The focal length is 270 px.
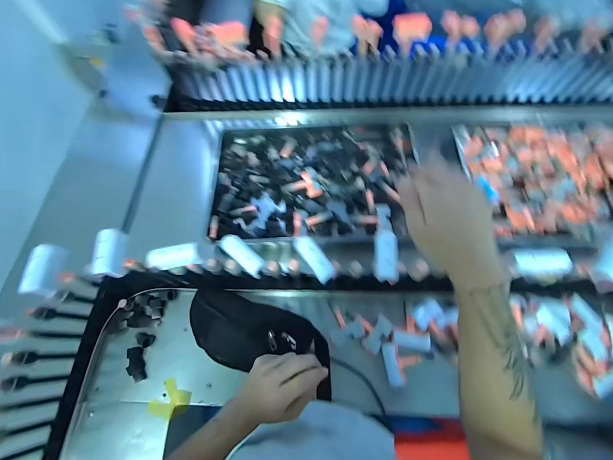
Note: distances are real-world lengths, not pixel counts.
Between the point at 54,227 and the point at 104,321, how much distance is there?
44.9cm

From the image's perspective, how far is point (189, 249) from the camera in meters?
0.443

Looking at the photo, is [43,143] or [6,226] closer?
[6,226]

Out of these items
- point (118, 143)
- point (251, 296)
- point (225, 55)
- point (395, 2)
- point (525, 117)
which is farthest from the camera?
point (395, 2)

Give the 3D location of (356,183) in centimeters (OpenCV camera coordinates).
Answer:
(14.2, -13.1, 75.4)

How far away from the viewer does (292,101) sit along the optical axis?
866mm

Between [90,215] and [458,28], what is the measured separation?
1257 millimetres

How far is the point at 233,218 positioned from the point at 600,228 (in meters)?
0.936

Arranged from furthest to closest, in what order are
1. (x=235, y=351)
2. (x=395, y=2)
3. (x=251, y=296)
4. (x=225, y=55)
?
(x=395, y=2) > (x=225, y=55) > (x=251, y=296) > (x=235, y=351)

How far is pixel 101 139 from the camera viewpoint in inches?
36.49

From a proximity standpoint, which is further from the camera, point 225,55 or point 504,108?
point 504,108

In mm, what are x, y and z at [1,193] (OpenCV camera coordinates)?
(-769, -91, 671)

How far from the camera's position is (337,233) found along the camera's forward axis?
0.706 meters

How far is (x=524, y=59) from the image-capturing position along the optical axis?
73.1 centimetres

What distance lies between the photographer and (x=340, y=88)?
0.826m

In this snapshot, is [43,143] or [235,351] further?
[43,143]

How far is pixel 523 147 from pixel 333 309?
2.269 feet

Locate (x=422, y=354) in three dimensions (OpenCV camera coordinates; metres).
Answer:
(0.256, 0.275, 0.589)

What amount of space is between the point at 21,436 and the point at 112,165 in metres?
0.809

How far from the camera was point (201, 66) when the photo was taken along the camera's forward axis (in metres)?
0.778

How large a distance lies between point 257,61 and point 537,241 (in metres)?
0.898

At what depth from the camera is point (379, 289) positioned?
0.656 metres

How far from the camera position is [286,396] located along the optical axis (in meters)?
0.357
